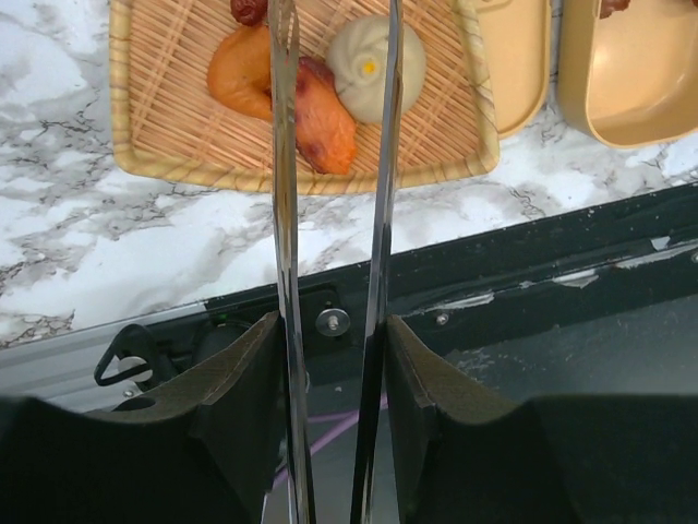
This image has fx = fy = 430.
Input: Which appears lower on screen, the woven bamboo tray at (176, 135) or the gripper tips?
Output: the gripper tips
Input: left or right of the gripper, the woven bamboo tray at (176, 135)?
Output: left
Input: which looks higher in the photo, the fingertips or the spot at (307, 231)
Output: the spot at (307, 231)
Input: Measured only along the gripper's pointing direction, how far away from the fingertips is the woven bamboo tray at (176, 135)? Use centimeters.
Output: approx. 14.9 centimetres
